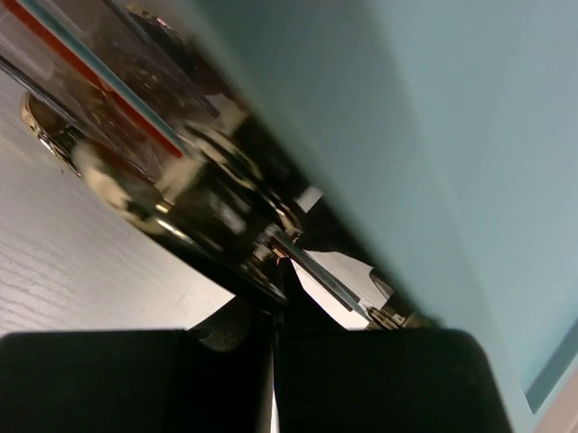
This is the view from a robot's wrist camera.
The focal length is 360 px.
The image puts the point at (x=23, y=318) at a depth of 15.3 centimetres.
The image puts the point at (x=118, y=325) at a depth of 18.0 centimetres.
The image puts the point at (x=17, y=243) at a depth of 14.1 centimetres.
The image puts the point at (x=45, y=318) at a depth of 15.8 centimetres.
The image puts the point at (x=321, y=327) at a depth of 7.9 centimetres.
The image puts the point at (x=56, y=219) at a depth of 14.6 centimetres.
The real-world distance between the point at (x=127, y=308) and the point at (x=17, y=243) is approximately 5.9 centimetres.
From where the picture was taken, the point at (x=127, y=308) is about 17.9 centimetres away.
